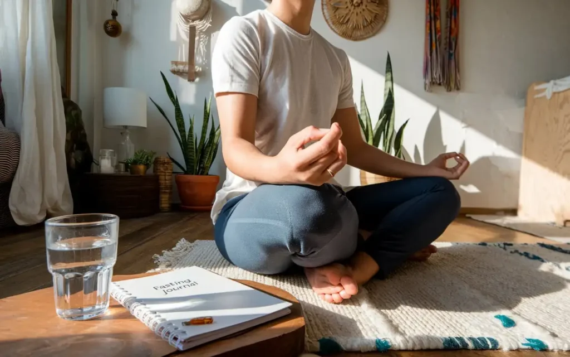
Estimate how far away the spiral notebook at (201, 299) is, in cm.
49.3
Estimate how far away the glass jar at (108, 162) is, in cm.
213.1
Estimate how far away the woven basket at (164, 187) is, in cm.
235.9
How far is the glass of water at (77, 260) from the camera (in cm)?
46.6
